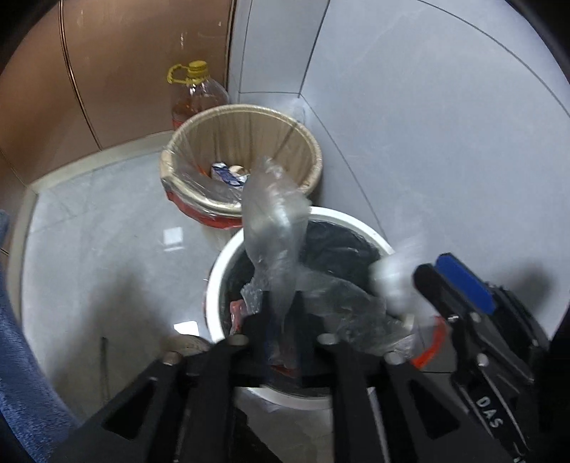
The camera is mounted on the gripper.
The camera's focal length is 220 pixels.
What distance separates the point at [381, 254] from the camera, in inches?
10.7
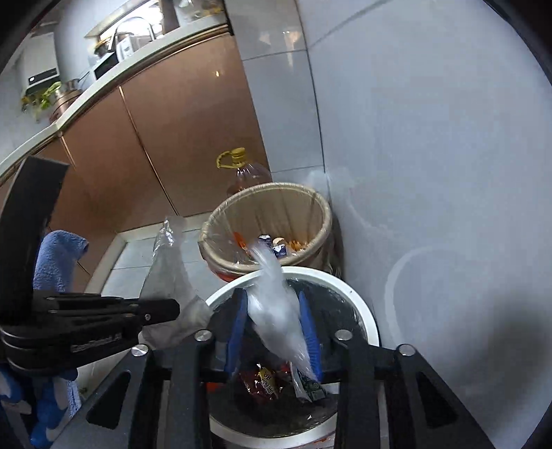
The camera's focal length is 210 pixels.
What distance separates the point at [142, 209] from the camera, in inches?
33.1
